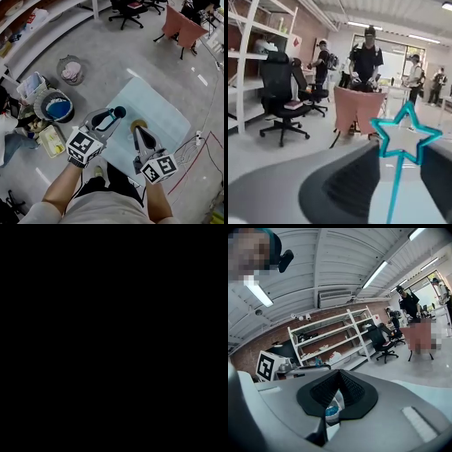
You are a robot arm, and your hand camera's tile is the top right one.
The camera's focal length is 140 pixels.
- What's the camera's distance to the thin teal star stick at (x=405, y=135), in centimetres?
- ~246.3 cm
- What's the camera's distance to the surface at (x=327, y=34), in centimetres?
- ~503.8 cm
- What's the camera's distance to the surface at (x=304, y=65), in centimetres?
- ~460.7 cm
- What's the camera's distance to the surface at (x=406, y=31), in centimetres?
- ~356.8 cm
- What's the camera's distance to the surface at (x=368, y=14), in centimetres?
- ~353.4 cm
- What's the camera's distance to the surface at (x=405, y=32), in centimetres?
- ~359.0 cm
